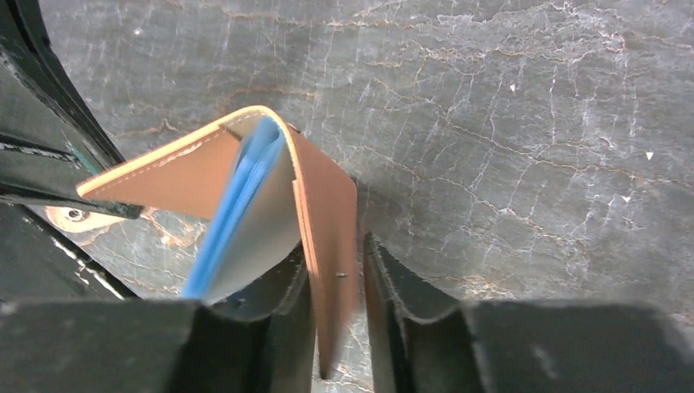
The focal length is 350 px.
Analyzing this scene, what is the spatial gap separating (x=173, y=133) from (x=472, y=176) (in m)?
0.200

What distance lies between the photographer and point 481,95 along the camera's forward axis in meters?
0.195

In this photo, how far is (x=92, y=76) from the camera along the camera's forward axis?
0.899 ft

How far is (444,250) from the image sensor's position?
190 millimetres

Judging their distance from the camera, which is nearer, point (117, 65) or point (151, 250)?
point (151, 250)

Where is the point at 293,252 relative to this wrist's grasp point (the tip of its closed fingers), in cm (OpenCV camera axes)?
(-1.5, 0.1, -3.4)

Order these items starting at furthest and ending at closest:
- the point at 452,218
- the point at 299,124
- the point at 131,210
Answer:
the point at 299,124
the point at 452,218
the point at 131,210

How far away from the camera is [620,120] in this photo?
17.6cm

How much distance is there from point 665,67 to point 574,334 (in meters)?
0.212

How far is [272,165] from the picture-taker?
0.390ft

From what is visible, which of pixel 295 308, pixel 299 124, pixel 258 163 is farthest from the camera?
pixel 299 124

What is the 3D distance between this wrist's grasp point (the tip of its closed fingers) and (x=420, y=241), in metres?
0.062

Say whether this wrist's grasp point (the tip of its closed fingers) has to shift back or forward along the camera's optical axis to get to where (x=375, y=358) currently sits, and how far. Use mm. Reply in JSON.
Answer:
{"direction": "back", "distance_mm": 44}

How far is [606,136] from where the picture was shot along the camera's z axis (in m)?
0.177

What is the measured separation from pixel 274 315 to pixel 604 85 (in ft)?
0.664

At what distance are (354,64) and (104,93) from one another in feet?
0.647

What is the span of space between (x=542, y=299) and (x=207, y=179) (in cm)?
16.7

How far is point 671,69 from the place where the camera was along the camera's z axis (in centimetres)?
17.3

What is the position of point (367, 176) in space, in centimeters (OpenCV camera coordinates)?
(1.3, -1.2, 20.6)

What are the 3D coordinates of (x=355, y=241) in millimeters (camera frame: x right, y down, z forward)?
(6, 24, 193)

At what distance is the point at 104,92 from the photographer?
269 millimetres

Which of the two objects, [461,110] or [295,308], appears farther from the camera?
[461,110]

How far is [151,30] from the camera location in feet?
0.864

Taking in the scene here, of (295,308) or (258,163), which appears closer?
(295,308)

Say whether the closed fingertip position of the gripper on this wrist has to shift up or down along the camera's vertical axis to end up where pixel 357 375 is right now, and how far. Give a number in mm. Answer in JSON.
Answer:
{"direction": "down", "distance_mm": 81}

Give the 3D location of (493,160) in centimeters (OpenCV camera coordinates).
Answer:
(7.9, -2.0, 18.9)

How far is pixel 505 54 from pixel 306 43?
4.73 inches
